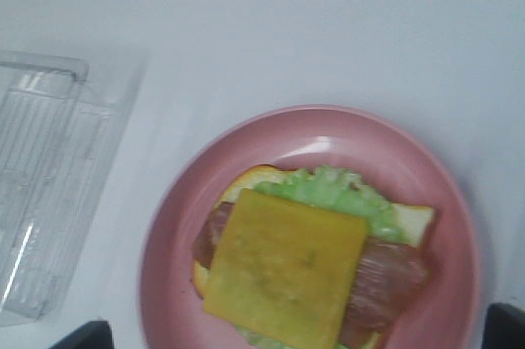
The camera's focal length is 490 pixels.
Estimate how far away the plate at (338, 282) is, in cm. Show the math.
True span: about 20.3 cm
Edge pixels: (141, 282), (478, 282)
Span in pixels = 478 - 141 = 337 px
Depth = focal length * true span / span in pixels = 490 * 20.3 / 337 = 29.5 cm
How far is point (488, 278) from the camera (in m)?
0.289
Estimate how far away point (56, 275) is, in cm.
38.0
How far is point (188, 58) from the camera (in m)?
0.384
